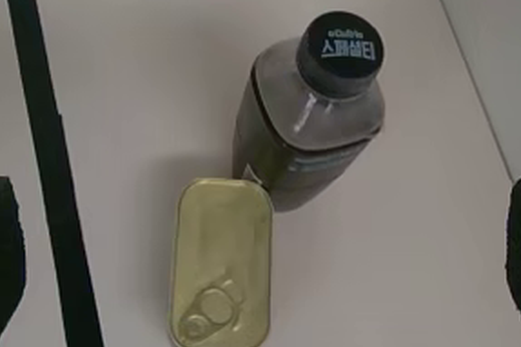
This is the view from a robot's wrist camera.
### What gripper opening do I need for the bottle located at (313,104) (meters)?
0.074 m

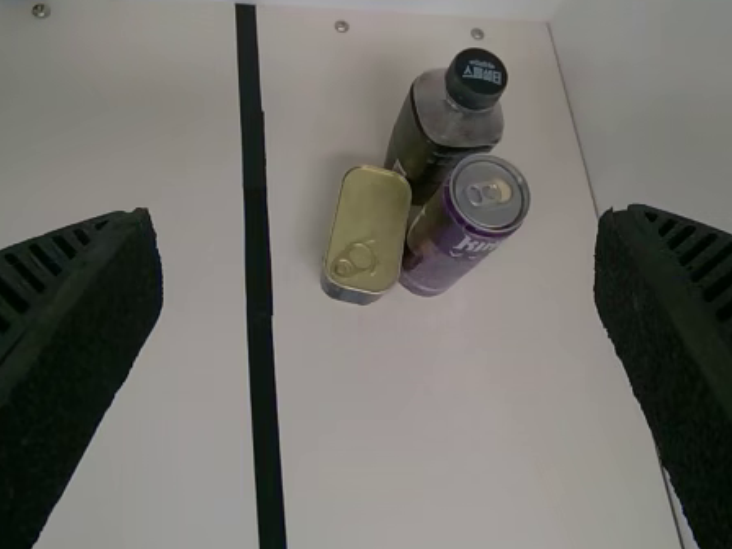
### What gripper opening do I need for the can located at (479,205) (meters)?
0.052 m

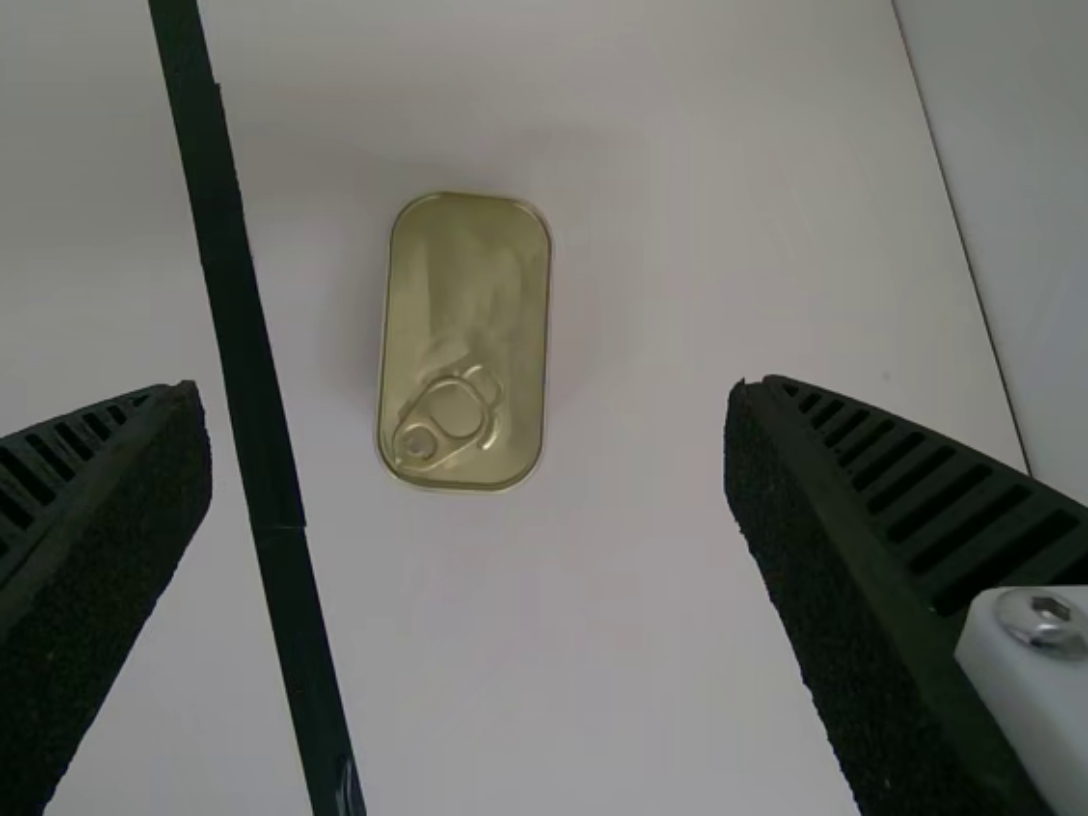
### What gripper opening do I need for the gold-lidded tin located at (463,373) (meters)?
0.054 m

